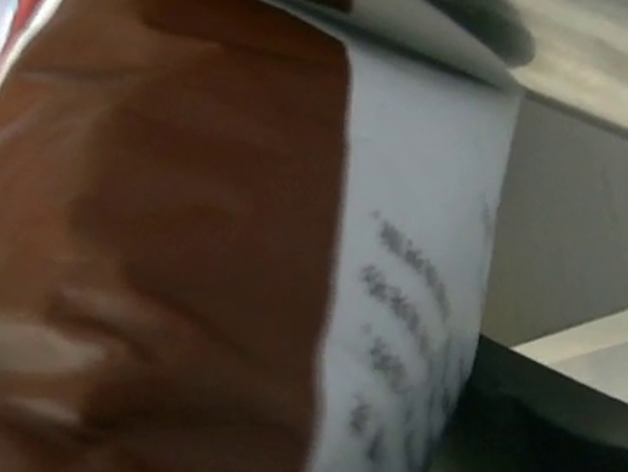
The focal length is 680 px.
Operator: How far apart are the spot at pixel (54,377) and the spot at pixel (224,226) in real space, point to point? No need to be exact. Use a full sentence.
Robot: Taking depth into account, the spot at pixel (54,377) and the spot at pixel (224,226) are 2 cm apart.
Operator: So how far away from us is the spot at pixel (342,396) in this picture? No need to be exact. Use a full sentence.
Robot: From the lens, the spot at pixel (342,396) is about 8 cm away.
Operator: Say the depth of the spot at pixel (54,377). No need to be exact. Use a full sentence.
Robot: Seen from the camera, the spot at pixel (54,377) lies at a depth of 6 cm.
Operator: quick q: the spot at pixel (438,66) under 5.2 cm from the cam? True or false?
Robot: false
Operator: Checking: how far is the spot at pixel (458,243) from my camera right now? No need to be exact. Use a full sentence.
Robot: In camera coordinates, the spot at pixel (458,243) has a depth of 9 cm.
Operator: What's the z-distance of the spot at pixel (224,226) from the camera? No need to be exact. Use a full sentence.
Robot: Looking through the camera, the spot at pixel (224,226) is about 7 cm away.
